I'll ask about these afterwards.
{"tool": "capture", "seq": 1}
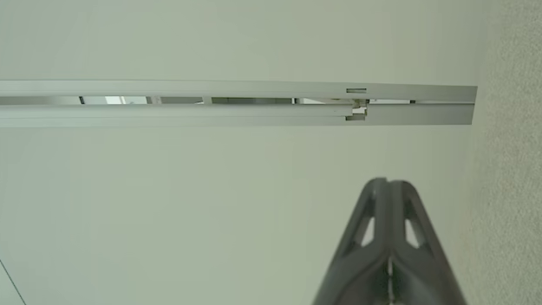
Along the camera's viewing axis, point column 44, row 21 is 56.6 cm out.
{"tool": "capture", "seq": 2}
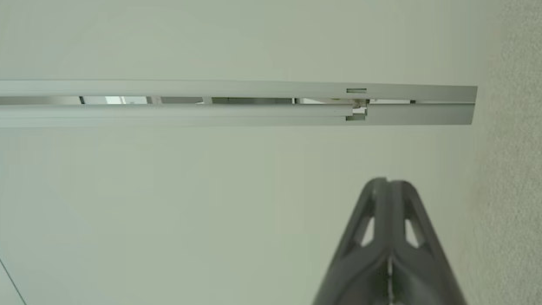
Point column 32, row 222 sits 68.5 cm from the camera.
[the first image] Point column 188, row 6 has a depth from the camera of 50.5 cm.
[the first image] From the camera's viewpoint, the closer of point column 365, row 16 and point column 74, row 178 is point column 365, row 16.
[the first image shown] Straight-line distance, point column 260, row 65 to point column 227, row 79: 4.3 cm.
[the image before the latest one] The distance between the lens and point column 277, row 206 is 61.4 cm.
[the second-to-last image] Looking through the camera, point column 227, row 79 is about 52.4 cm away.
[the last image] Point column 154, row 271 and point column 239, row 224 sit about 15.3 cm from each other.
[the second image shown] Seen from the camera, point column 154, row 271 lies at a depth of 64.8 cm.
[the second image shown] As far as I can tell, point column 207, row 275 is 63.4 cm from the camera.
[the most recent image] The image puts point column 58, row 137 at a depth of 59.7 cm.
